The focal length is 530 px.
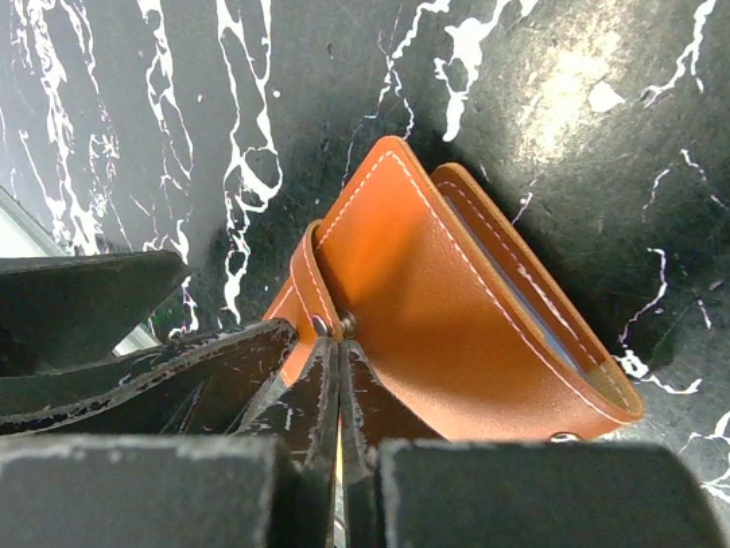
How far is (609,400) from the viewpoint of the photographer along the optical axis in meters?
0.114

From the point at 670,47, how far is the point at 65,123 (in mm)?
260

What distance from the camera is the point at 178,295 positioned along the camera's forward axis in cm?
24.6

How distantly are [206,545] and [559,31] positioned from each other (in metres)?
0.107

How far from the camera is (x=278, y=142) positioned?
0.538 feet

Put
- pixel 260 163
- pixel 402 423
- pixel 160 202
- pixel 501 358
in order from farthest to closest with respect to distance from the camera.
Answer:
1. pixel 160 202
2. pixel 260 163
3. pixel 501 358
4. pixel 402 423

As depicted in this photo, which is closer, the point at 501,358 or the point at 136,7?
the point at 501,358

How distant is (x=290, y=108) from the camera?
0.155 m

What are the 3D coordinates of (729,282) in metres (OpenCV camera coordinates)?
(0.068, 0.002, 0.100)

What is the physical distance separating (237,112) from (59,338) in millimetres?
104

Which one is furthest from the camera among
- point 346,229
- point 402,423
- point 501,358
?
point 346,229

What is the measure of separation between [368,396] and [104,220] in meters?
0.223

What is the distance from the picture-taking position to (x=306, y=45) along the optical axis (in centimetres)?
14.3

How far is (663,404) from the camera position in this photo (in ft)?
0.384

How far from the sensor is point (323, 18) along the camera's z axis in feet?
0.447

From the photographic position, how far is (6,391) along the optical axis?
0.340 feet

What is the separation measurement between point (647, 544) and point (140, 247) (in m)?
0.256

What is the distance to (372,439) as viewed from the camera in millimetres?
80

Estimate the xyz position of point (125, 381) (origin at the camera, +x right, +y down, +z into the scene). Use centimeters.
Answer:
(-5.6, 2.5, 12.1)

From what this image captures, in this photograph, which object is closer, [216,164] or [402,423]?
[402,423]

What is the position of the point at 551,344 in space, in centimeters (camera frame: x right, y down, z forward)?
(4.1, 1.5, 11.6)

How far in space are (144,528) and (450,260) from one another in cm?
9.4

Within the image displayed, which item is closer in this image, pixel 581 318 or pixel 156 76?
pixel 581 318
